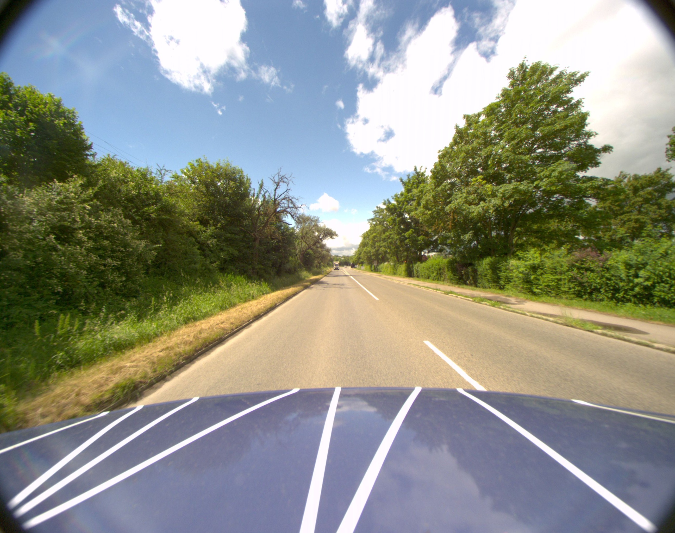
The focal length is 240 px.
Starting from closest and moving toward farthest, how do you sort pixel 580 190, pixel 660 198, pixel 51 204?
pixel 51 204 → pixel 580 190 → pixel 660 198

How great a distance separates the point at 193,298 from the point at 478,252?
17.6 metres

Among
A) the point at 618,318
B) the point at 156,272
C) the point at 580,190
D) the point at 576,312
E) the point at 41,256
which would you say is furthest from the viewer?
the point at 580,190

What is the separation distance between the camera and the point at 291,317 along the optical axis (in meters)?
8.01

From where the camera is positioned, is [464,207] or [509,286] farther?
[464,207]

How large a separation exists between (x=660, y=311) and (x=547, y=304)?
2.73m

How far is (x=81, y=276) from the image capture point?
643 centimetres

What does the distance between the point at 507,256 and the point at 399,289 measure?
7.77 metres

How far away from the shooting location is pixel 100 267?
6.85 metres

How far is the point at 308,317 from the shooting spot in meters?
7.83

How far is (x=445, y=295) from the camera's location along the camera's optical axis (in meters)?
13.6

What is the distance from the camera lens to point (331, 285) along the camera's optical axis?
2066 centimetres

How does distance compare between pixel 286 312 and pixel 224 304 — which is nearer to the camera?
pixel 286 312

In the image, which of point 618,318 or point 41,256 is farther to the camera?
point 618,318

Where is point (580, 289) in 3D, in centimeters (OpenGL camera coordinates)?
(956, -79, -939)

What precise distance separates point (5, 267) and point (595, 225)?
22.1 meters

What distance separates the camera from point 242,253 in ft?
58.0

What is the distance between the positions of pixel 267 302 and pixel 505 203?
43.4 feet

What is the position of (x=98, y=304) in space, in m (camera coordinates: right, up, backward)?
(-6.82, -0.99, -6.71)

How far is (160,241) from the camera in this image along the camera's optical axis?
10.7m

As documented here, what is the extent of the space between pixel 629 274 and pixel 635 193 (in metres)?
27.5

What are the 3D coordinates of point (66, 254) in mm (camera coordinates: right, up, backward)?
(-7040, 387, -6132)

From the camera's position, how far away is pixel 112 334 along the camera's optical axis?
5.43 metres
